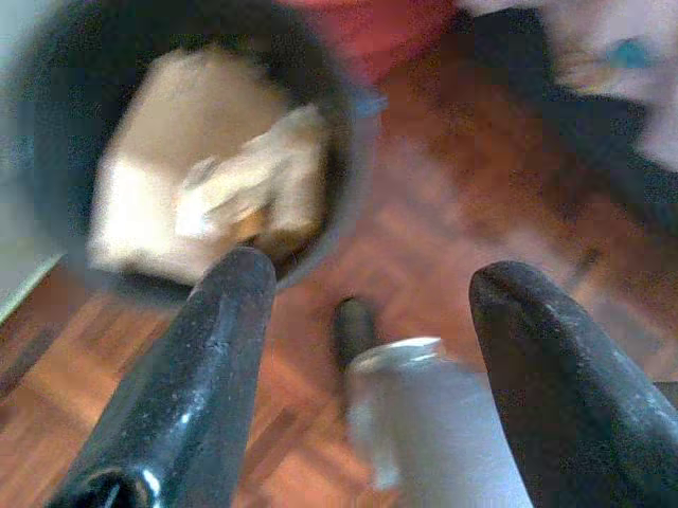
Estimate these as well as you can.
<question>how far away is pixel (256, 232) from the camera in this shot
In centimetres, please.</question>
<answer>approx. 43.3 centimetres</answer>
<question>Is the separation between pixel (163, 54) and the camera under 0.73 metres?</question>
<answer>yes</answer>
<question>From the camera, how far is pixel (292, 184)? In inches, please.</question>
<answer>approx. 16.8 inches</answer>
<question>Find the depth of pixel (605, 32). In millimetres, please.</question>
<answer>approx. 396 millimetres</answer>
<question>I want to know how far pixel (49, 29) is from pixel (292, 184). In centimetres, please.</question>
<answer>approx. 23.5 centimetres</answer>
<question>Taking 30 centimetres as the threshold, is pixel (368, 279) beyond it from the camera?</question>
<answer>yes</answer>
